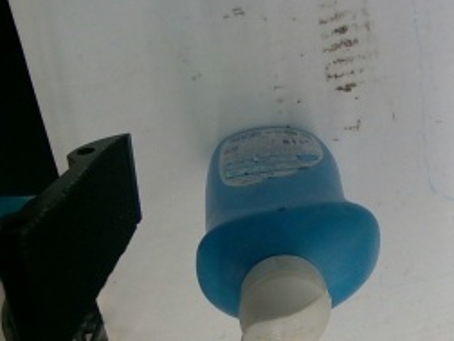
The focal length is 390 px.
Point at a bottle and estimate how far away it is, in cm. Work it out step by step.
Pixel: (289, 249)
Opposite edges: (208, 233), (379, 233)
Apparent size = 379 - 208 = 171 px
Physical size: about 7.7 cm
Distance = focal length * physical size / apparent size = 390 * 7.7 / 171 = 17.6 cm
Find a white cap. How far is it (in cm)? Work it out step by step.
Pixel: (285, 305)
Opposite edges: (242, 298), (330, 298)
Apparent size = 330 - 242 = 88 px
Physical size: about 3.3 cm
Distance = focal length * physical size / apparent size = 390 * 3.3 / 88 = 14.6 cm
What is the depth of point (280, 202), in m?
0.182
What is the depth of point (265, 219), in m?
0.168
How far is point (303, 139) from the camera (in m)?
0.289
